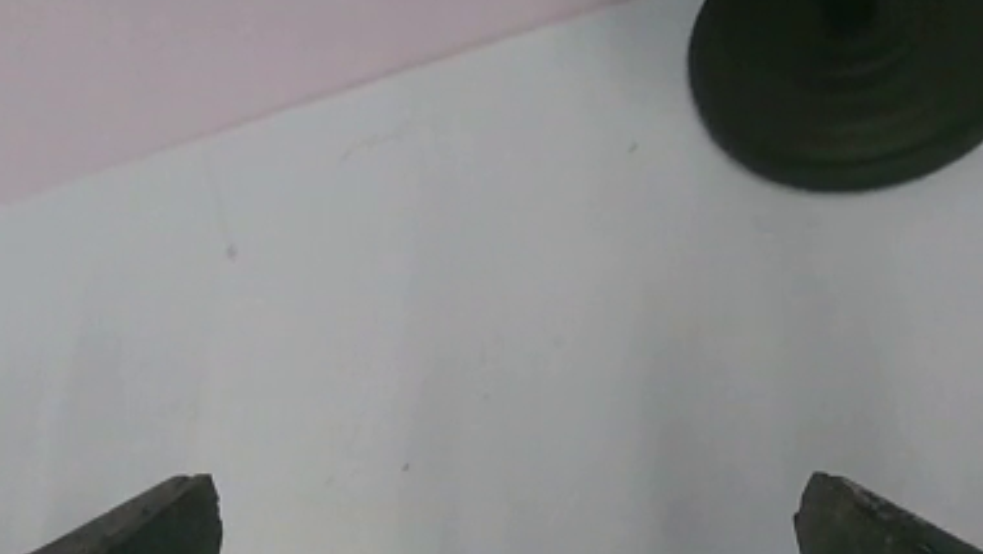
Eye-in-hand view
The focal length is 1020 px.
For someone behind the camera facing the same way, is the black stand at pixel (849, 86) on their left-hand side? no
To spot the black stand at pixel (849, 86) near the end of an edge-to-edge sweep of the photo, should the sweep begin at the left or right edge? left
